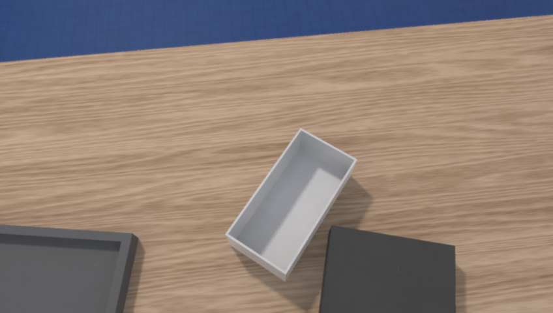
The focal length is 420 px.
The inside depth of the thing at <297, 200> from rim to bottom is 3 cm.
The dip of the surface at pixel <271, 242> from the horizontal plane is 0 deg.
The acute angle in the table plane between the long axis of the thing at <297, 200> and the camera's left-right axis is 57 deg.
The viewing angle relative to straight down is 25 deg.
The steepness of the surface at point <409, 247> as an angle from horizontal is 0 deg.
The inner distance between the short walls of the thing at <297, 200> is 10 cm.
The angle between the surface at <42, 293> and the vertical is 90 deg.
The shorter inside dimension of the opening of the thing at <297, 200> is 5 cm.
